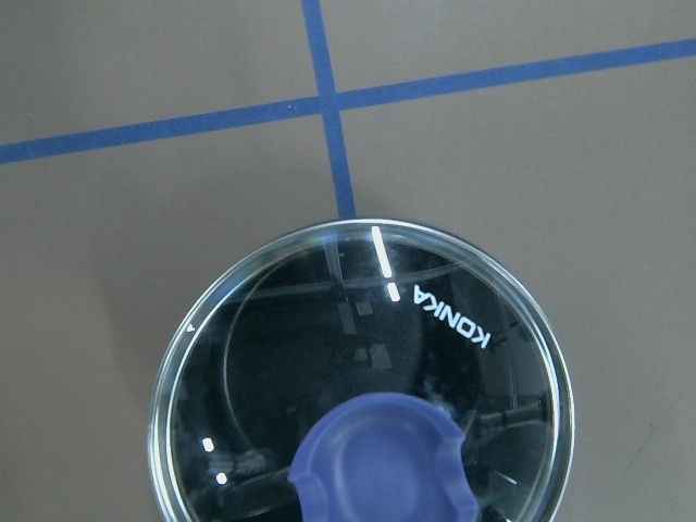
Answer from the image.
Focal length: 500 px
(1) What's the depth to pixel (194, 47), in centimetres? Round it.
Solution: 28 centimetres
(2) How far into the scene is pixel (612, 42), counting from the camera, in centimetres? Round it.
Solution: 29 centimetres
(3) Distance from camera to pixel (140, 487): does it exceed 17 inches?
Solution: no
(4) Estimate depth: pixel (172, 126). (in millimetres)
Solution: 279 millimetres
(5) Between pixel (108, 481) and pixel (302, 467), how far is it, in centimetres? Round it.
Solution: 19 centimetres
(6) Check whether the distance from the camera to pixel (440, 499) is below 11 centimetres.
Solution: no
